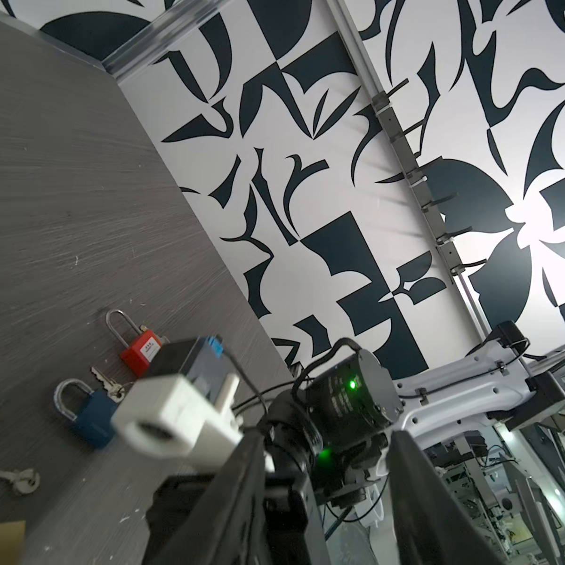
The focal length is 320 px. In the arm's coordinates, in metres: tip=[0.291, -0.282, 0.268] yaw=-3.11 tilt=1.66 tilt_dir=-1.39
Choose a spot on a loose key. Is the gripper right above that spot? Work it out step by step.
Loose key: at (17, 479)
Where the gripper would land: left of the image
Offset right in the image ≈ -0.009 m (measured in the arm's xy plane; from this camera angle, the point appears right of the landing spot)
Offset up in the image ≈ 0.101 m
Image right, in the arm's axes = (cos(yaw), sin(yaw)) = (cos(-3.11), sin(-3.11)) = (-1.000, -0.032)
Image up, in the arm's axes = (-sin(yaw), cos(yaw)) = (0.032, -1.000)
Move = offset right × image right + offset up × image up = -0.009 × (-1.000, -0.032) + 0.101 × (0.032, -1.000) = (0.012, -0.101) m
New position = tip + move = (0.291, -0.282) + (0.012, -0.101) = (0.303, -0.383) m
Length of the move = √(0.012² + (-0.101)²) = 0.102 m
Lined up (within 0.02 m)? 0.102 ≥ 0.02, so no
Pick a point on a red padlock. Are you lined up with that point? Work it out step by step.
Red padlock: at (142, 350)
Where the gripper would land: left of the image
Offset right in the image ≈ -0.014 m (measured in the arm's xy plane; from this camera angle, the point appears right of the landing spot)
Offset up in the image ≈ 0.240 m
Image right, in the arm's axes = (cos(yaw), sin(yaw)) = (cos(-3.11), sin(-3.11)) = (-1.000, -0.032)
Image up, in the arm's axes = (-sin(yaw), cos(yaw)) = (0.032, -1.000)
Move = offset right × image right + offset up × image up = -0.014 × (-1.000, -0.032) + 0.240 × (0.032, -1.000) = (0.022, -0.240) m
New position = tip + move = (0.291, -0.282) + (0.022, -0.240) = (0.313, -0.522) m
Length of the move = √(0.022² + (-0.240)²) = 0.241 m
Lined up (within 0.02 m)? 0.241 ≥ 0.02, so no
